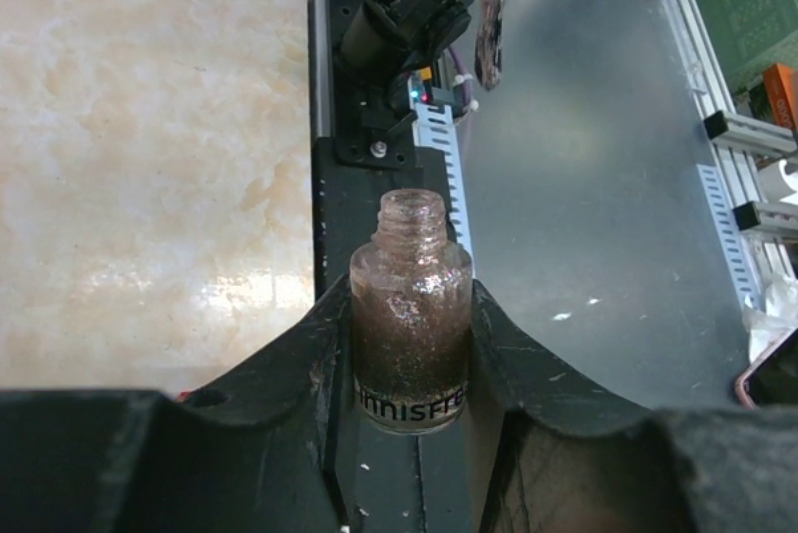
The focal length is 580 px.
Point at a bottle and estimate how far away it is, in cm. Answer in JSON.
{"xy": [409, 269], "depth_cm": 10.4}
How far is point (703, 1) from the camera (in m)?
1.524
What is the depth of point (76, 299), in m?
0.330
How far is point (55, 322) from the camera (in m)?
0.321
